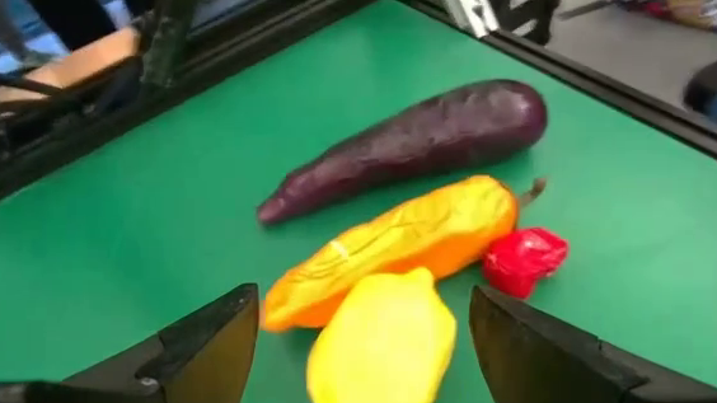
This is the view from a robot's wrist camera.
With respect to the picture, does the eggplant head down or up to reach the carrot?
Down

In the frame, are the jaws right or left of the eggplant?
Left

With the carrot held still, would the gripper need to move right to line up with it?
Yep

